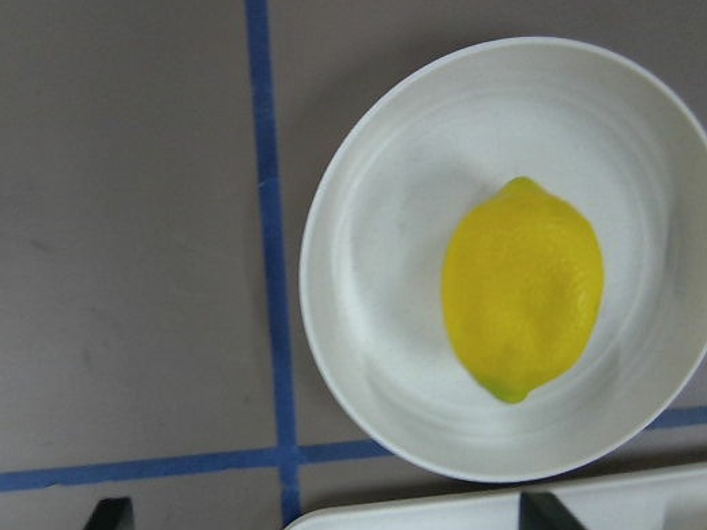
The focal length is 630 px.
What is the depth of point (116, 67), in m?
0.281
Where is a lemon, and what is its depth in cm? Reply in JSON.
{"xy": [522, 270], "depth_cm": 24.7}
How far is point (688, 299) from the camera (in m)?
0.296
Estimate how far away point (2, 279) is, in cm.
29.4
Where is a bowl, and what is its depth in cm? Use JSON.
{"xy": [564, 113], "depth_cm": 28.6}
